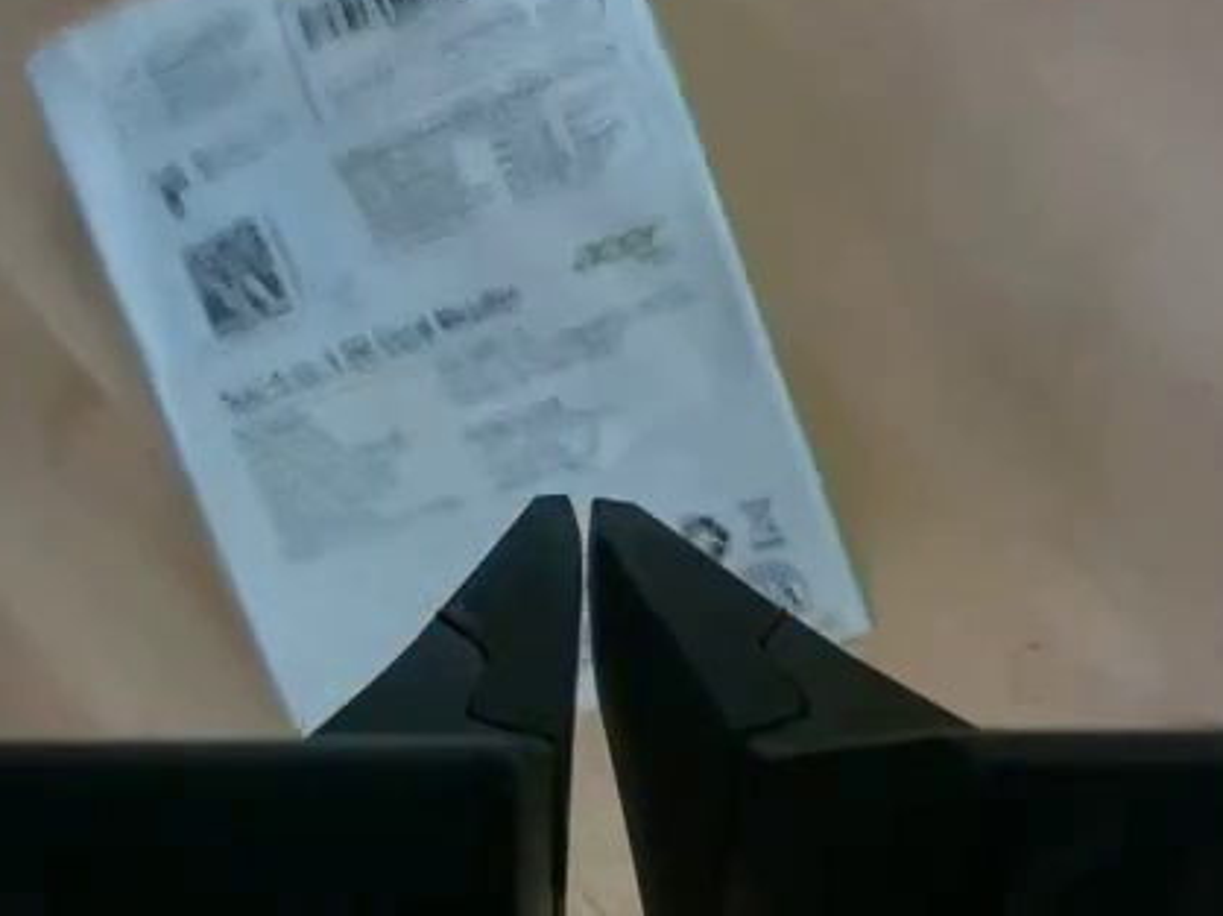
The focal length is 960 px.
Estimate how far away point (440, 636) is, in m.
0.07
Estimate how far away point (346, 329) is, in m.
0.13
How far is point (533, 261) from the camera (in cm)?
12.3
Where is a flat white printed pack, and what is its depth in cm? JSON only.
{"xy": [440, 244], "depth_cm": 12.6}
